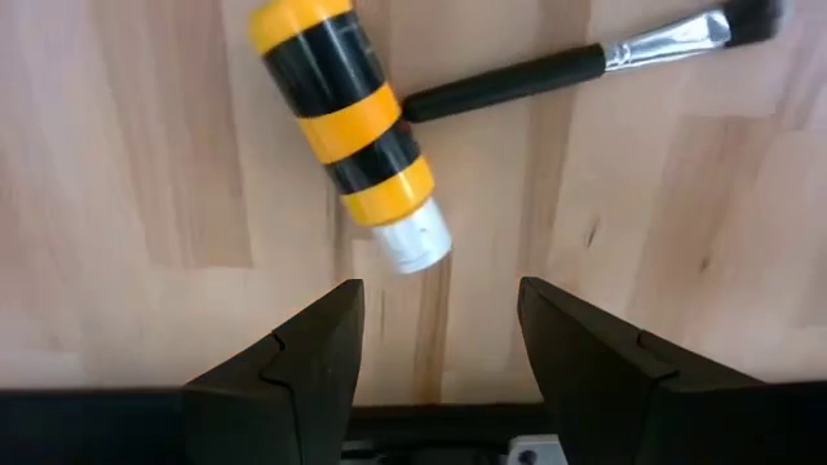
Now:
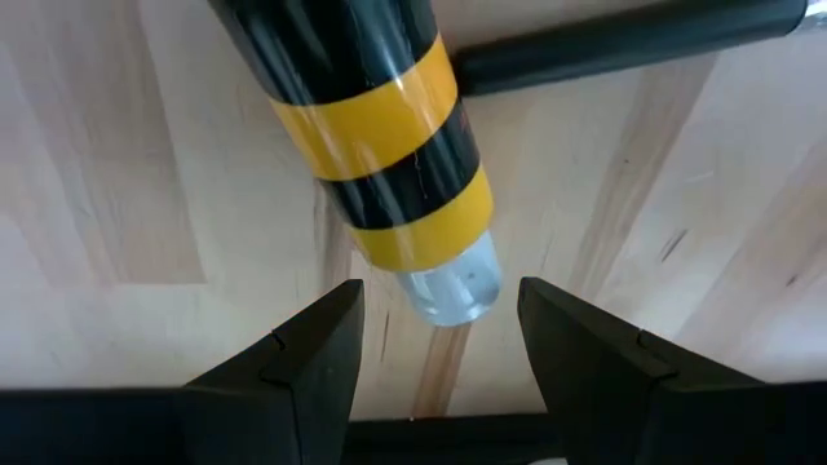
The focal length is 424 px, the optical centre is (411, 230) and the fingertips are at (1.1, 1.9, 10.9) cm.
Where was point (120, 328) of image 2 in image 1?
[193, 306]
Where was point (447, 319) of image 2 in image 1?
[414, 265]
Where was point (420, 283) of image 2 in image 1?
[392, 235]
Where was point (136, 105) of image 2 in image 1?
[222, 134]
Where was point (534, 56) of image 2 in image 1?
[450, 96]
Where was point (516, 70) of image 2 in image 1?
[440, 106]
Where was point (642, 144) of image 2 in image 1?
[544, 155]
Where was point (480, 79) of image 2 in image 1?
[419, 111]
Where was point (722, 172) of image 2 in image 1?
[610, 173]
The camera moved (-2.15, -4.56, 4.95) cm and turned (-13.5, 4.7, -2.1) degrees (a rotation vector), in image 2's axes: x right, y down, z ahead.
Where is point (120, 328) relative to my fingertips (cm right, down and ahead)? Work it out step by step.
In image 1: (193, 306)
Lens distortion: small
Corrected for the turn = (193, 306) rotated by (13.5, -4.7, 2.1) degrees = (149, 197)
Shift in y = 197 - 328 = -131 px
Pixels from centre = 197 - 230 = -33 px
Depth = (focal length * move down - pixels from centre * move ahead) / shift = (424 * (-4.56) - (-33) * 4.95) / (-131) = (-1933.44 - (-163.35)) / (-131) = -1770.09 / (-131) = 13.5 cm
Right of the camera: about -9.4 cm
Down from the camera: about 3.2 cm
From the fingertips = (right, down, depth) - fingertips = (-9.4, 3.2, 13.5) - (1.1, 1.9, 10.9) = (-10.5, 1.3, 2.6) cm
Between the fingers? no
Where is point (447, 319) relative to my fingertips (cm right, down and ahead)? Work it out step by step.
In image 1: (414, 265)
Lens distortion: small
Corrected for the turn = (414, 265) rotated by (13.5, -4.7, 2.1) degrees = (379, 164)
Shift in y = 164 - 319 = -155 px
Pixels from centre = 164 - 230 = -66 px
Depth = (focal length * move down - pixels from centre * move ahead) / shift = (424 * (-4.56) - (-66) * 4.95) / (-155) = (-1933.44 - (-326.7)) / (-155) = -1606.74 / (-155) = 10.4 cm
Right of the camera = (x - centre x) * depth / focal length = (447 - 411) * 10.4 / 424 = 0.9 cm
Down from the camera = (y - centre y) * depth / focal length = (319 - 230) * 10.4 / 424 = 2.2 cm
From the fingertips = (right, down, depth) - fingertips = (0.9, 2.2, 10.4) - (1.1, 1.9, 10.9) = (-0.2, 0.3, -0.5) cm
Between the fingers? yes
